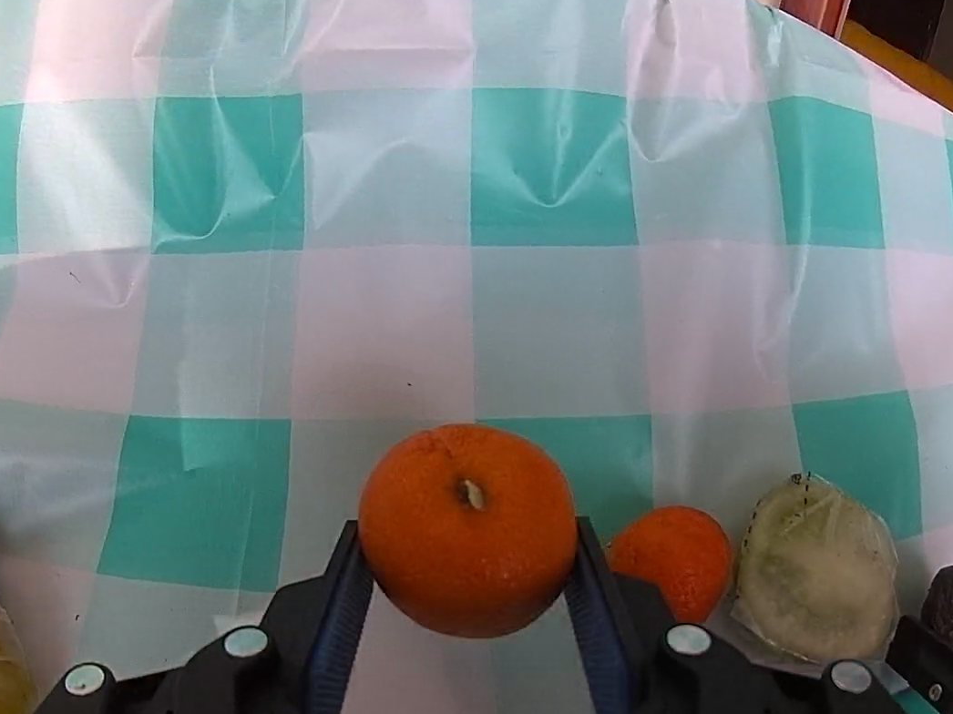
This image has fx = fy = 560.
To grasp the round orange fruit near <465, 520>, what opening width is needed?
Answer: ~1.6 inches
